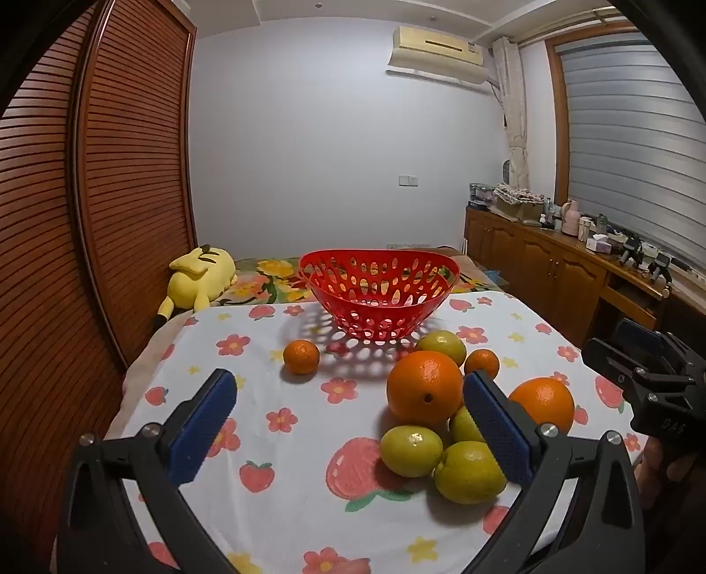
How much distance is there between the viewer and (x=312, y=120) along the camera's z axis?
179.7 cm

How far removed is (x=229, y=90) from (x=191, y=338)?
218.6 centimetres

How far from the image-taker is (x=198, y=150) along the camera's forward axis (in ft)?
5.700

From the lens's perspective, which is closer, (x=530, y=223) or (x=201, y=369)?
(x=201, y=369)

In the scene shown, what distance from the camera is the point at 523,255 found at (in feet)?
5.169

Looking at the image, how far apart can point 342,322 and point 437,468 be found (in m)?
0.239

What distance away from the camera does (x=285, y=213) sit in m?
2.101

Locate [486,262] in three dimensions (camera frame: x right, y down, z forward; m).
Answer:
(1.127, -0.253, 2.052)

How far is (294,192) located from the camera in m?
2.039

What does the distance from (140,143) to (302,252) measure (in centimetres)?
168.5

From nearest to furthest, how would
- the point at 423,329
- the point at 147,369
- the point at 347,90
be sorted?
the point at 423,329, the point at 147,369, the point at 347,90

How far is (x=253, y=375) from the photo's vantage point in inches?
12.67

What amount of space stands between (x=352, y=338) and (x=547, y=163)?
7.252ft

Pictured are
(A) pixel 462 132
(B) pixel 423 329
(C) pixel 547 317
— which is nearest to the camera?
(B) pixel 423 329

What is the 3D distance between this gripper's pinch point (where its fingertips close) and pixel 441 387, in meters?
0.120

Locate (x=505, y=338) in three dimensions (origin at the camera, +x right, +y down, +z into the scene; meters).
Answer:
(0.255, 0.074, 0.392)

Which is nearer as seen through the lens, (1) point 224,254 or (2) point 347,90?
(1) point 224,254

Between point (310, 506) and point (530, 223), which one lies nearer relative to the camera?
point (310, 506)

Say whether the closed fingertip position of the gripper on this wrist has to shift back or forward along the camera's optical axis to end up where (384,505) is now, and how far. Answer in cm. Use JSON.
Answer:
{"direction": "forward", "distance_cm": 4.5}

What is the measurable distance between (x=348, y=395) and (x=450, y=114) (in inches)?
96.78

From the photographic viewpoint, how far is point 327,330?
0.427m

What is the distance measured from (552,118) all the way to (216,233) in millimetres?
2929

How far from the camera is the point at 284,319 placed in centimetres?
45.0

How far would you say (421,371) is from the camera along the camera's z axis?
22.4 centimetres

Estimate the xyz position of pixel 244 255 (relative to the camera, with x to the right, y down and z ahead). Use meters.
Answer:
(-0.922, -0.327, 2.197)

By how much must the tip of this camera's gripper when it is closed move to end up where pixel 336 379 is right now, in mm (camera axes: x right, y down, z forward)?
(-19, 72, 195)

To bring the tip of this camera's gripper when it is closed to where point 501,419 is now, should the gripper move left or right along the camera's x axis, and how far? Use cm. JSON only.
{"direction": "right", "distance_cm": 5.0}
